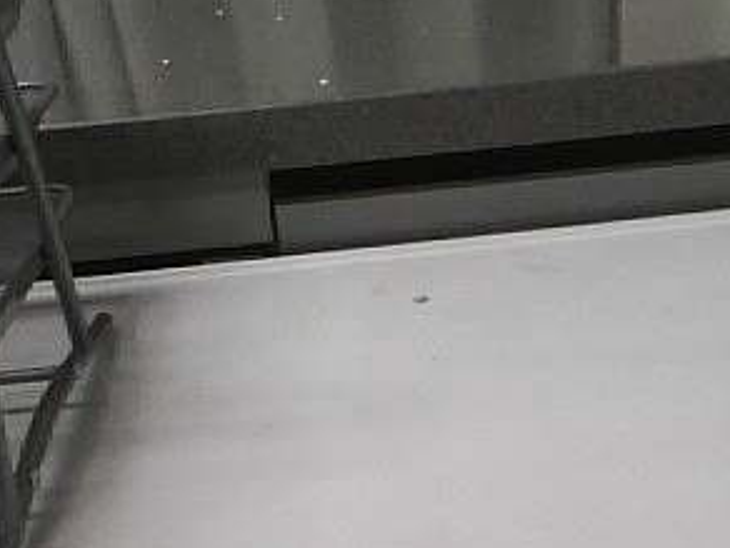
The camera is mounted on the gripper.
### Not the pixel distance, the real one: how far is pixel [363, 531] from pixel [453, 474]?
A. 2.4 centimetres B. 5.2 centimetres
B

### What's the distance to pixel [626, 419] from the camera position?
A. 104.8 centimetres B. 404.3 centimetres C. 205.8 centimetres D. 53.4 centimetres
D

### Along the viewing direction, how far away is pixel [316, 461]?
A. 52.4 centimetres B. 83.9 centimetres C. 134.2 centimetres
A

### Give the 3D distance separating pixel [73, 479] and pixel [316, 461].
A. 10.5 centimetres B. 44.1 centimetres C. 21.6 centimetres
A

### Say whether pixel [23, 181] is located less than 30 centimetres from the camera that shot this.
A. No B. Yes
A

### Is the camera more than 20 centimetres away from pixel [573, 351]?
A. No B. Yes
B

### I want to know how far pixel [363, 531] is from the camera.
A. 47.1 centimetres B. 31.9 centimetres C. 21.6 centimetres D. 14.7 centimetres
A

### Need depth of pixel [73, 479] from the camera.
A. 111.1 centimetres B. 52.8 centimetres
B

